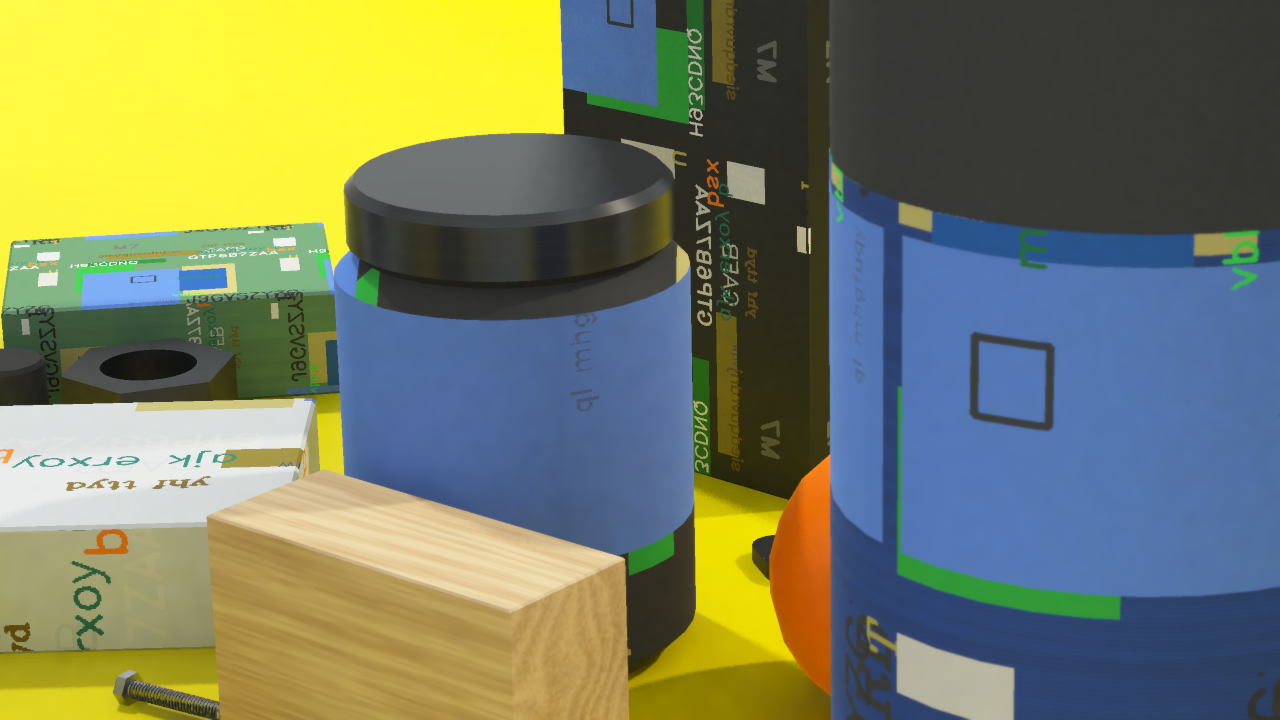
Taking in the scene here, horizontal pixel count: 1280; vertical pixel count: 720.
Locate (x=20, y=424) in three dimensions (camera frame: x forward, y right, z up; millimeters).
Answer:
(743, -142, -15)

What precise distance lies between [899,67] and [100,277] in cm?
45.3

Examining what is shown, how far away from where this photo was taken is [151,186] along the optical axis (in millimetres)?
1047

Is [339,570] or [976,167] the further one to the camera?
[339,570]

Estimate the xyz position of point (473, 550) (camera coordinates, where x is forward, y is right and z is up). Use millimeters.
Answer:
(614, -32, -36)

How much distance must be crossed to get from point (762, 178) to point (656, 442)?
11.0cm

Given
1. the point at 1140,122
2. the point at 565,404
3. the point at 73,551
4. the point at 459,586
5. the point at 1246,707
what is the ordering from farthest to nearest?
1. the point at 73,551
2. the point at 565,404
3. the point at 459,586
4. the point at 1246,707
5. the point at 1140,122

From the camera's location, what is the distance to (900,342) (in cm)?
45.1

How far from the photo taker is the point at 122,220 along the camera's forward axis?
1010 mm

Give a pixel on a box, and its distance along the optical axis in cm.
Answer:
(183, 297), 83.6 cm

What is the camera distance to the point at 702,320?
2.530 ft

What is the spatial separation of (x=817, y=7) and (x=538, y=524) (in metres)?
0.15

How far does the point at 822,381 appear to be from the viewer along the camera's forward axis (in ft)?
2.48

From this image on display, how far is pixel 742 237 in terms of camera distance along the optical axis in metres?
0.76

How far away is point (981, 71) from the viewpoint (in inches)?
16.86

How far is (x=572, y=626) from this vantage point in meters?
0.60

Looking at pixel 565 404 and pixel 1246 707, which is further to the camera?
pixel 565 404

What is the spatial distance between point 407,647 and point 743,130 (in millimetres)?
189
